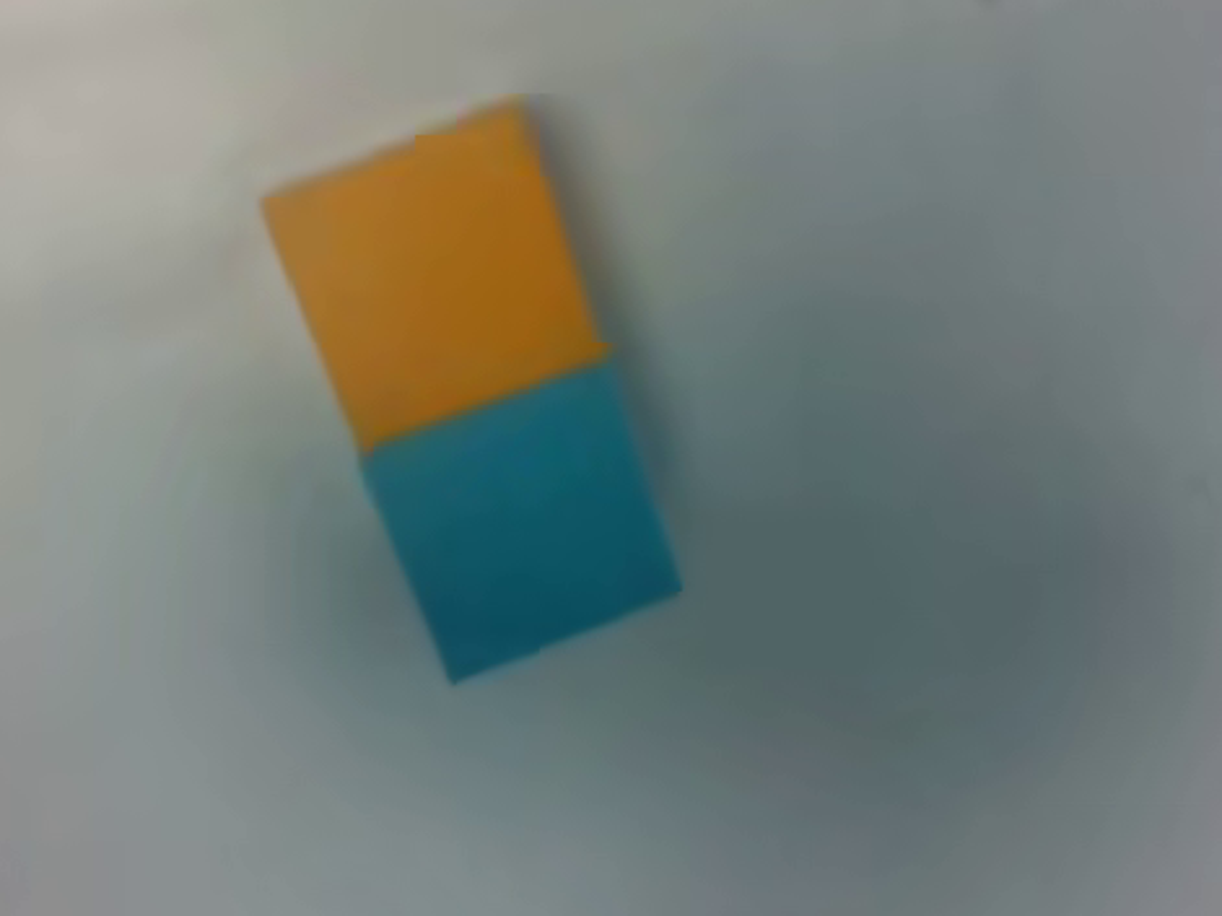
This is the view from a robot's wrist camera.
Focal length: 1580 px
Q1. How wide do my fingers need to spread to hold the cyan block (millimetres)?
A1. About 41 mm.

Q2. What distance is the cyan block from the camera at (millimetres)?
A2. About 251 mm.

